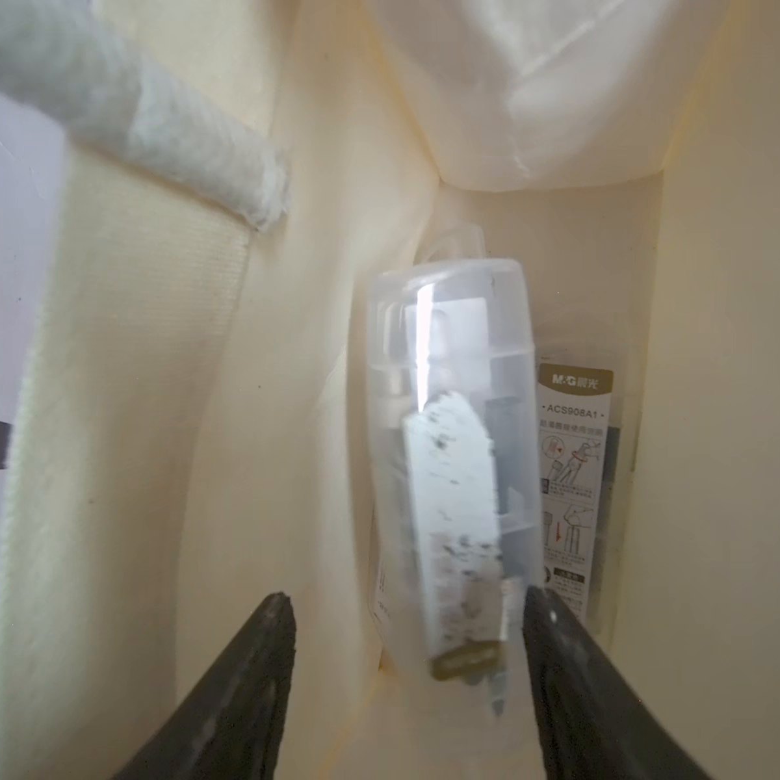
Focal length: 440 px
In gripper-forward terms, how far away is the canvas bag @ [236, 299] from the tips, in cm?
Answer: roughly 2.1 cm
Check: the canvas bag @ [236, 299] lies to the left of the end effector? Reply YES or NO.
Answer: YES
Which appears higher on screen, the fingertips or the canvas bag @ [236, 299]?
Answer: the canvas bag @ [236, 299]
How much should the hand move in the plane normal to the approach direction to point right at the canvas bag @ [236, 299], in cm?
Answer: left by 3.3 cm, up by 6.2 cm
